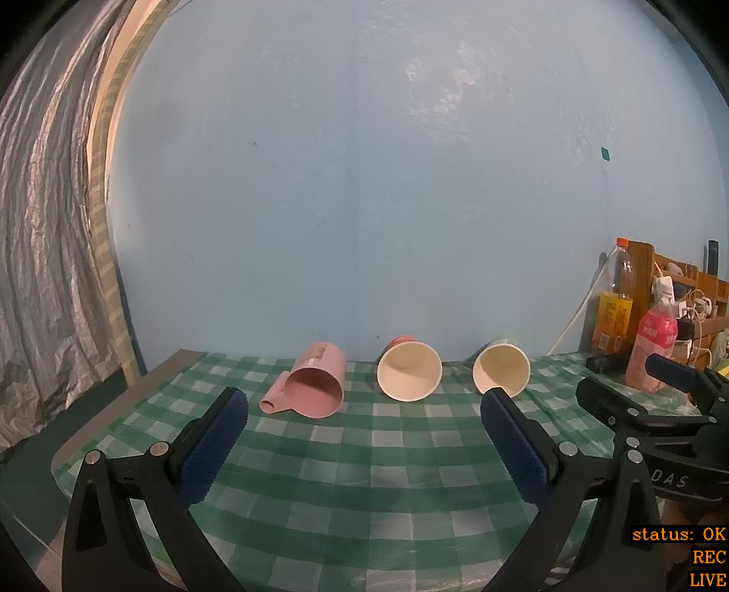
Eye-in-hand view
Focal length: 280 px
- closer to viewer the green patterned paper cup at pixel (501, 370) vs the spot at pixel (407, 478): spot at pixel (407, 478)
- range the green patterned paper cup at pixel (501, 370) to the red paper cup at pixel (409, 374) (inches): 5.8
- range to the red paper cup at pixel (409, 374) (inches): 16.3
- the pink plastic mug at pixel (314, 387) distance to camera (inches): 14.9
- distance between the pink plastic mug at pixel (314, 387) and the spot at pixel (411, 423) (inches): 5.6
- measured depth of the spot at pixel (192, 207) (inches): 16.6
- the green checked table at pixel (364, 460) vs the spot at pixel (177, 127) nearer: green checked table at pixel (364, 460)
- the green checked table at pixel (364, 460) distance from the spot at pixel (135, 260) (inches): 22.6
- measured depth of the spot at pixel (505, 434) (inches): 3.2
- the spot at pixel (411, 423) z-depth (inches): 12.6
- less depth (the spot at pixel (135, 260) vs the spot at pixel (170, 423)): spot at pixel (170, 423)
